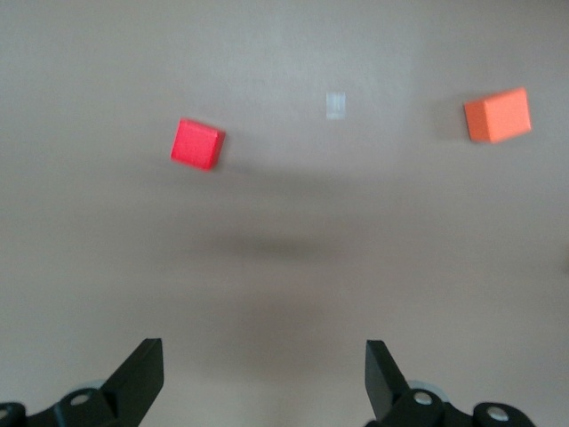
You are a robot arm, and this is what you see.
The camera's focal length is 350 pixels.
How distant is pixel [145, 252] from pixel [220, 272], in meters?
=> 0.110 m.
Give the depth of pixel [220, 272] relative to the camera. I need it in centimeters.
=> 50.3 cm.
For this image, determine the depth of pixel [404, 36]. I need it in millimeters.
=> 421 mm.
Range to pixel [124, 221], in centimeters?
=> 48.0 cm.
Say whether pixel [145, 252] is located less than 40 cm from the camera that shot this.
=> No.
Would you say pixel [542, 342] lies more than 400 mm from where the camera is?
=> Yes.
